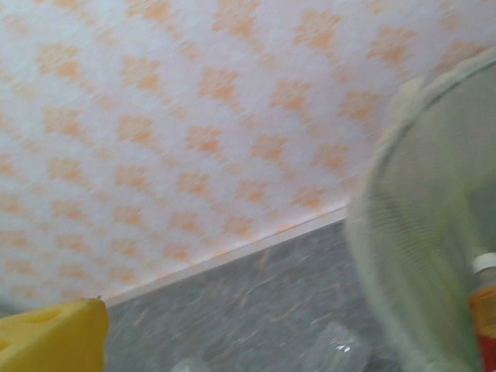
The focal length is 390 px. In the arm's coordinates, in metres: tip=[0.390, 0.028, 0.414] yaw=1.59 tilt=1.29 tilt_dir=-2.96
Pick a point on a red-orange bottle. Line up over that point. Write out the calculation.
Red-orange bottle: at (493, 310)
Where the gripper would land: below the image
Gap right in the image ≈ 0.032 m
Gap up in the image ≈ 0.118 m
Image right, in the arm's axes = (cos(yaw), sin(yaw)) = (cos(1.59), sin(1.59)) = (-0.019, 1.000)
Image up, in the arm's axes = (-sin(yaw), cos(yaw)) = (-1.000, -0.019)
Move = gap right × image right + gap up × image up = 0.032 × (-0.019, 1.000) + 0.118 × (-1.000, -0.019) = (-0.119, 0.030) m
Target = tip + move = (0.390, 0.028) + (-0.119, 0.030) = (0.271, 0.058) m
Distance to move = √((-0.119)² + 0.030²) = 0.123 m
Lined up already (within 0.02 m)? 0.123 ≥ 0.02, so no
